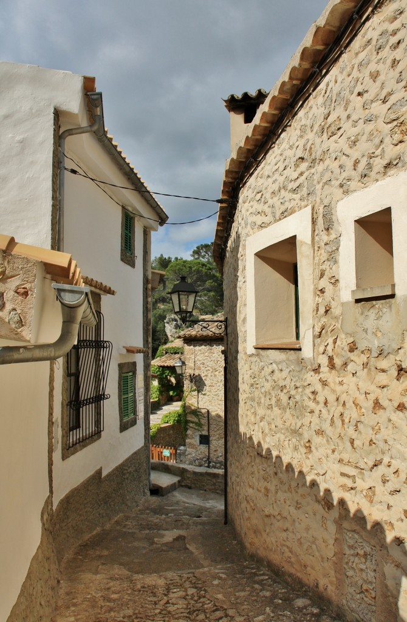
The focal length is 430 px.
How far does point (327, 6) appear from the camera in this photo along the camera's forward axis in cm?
320

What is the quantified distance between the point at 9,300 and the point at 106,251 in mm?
5681

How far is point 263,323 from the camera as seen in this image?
4.78 m

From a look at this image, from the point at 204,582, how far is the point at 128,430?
464 cm

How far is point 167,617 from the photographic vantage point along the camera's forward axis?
367 centimetres

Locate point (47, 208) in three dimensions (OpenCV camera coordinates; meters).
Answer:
(-1.80, -1.19, 4.96)

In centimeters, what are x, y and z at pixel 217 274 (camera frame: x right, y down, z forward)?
(142, -376, 4459)

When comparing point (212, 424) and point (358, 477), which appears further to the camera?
point (212, 424)

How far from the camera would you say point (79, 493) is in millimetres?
5887

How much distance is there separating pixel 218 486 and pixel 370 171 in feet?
34.0

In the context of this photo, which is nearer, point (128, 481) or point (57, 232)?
point (57, 232)

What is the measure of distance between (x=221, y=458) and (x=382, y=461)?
13.5 metres

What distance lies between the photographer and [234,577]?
14.3 feet

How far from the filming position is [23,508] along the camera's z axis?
3.05m

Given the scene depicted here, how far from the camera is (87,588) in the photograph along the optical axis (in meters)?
4.21

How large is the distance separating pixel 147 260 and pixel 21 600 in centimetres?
829

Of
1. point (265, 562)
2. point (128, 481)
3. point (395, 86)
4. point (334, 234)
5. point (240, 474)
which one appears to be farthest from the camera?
point (128, 481)

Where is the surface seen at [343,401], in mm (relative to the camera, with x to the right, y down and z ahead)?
(1045, 673, 3197)

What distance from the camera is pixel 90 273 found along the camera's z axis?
680 centimetres

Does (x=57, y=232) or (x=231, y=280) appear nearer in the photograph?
(x=57, y=232)

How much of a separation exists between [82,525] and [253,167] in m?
5.22

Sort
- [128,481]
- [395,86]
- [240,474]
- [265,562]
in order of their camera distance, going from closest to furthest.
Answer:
[395,86] → [265,562] → [240,474] → [128,481]

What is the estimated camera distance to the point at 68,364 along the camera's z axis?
5.76m
